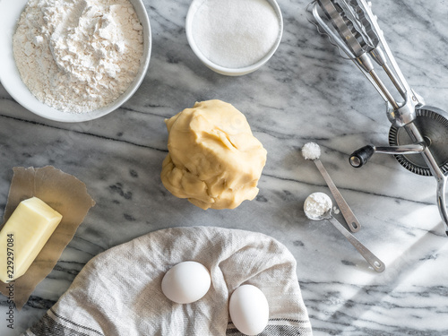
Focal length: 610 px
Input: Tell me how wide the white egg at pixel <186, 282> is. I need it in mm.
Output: 46 mm
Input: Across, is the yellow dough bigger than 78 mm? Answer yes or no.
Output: Yes
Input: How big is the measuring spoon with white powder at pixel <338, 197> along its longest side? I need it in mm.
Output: 120 mm
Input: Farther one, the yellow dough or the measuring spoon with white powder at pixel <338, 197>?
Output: The measuring spoon with white powder
